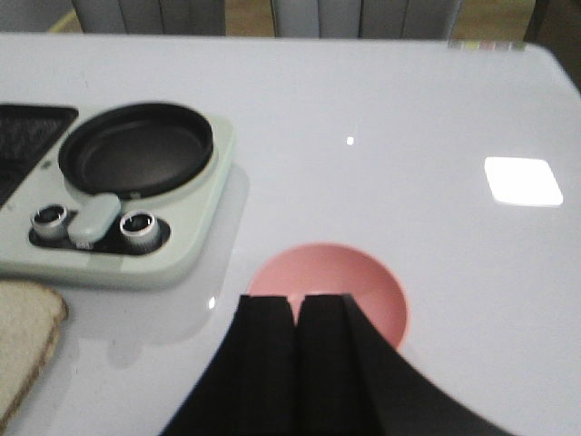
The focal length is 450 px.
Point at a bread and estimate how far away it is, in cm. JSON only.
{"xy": [33, 311], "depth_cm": 40.2}
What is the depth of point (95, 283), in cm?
42.3
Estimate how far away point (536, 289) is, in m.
0.444
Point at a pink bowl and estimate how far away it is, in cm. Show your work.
Position in the image: (311, 268)
Opposite edges: (262, 267), (407, 307)
Size in the image = √((407 - 262)² + (307 - 267)²) = 150 px
True size ≈ 12.7 cm
Depth = focal length × true size / size in the image = 450 × 12.7 / 150 = 38.1 cm
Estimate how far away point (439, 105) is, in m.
0.674
